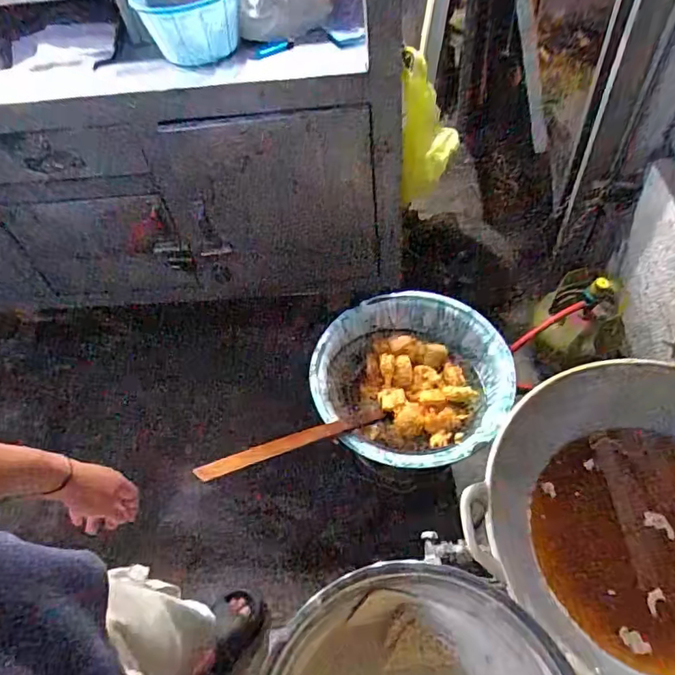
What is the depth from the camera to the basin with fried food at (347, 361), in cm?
109.3
